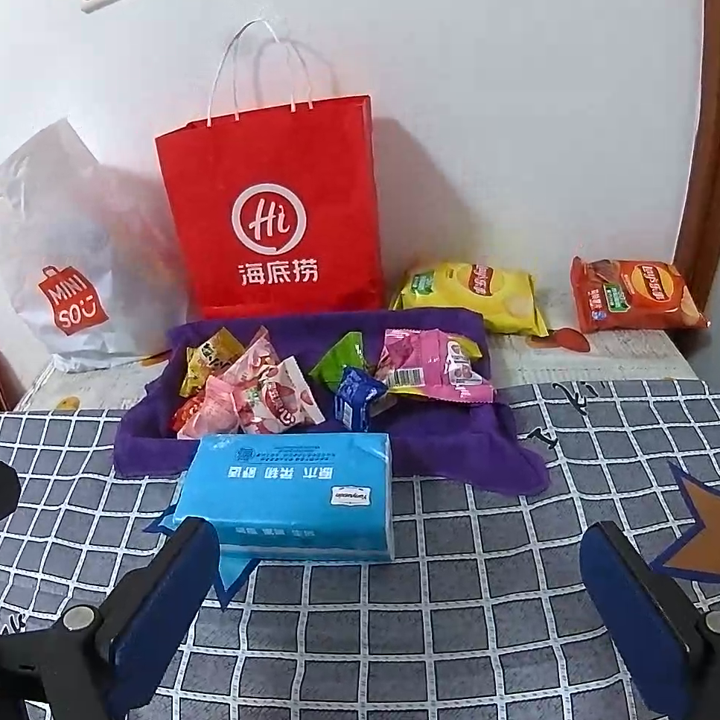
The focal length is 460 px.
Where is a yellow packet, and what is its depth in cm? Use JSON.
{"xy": [500, 293], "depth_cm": 54.4}
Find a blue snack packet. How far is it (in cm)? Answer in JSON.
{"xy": [360, 388], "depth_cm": 39.7}
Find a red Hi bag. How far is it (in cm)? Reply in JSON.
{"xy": [272, 199], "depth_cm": 44.1}
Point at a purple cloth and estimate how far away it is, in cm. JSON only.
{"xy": [459, 441], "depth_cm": 36.4}
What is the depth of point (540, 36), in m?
0.411
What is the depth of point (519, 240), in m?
0.594
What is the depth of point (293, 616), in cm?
28.9
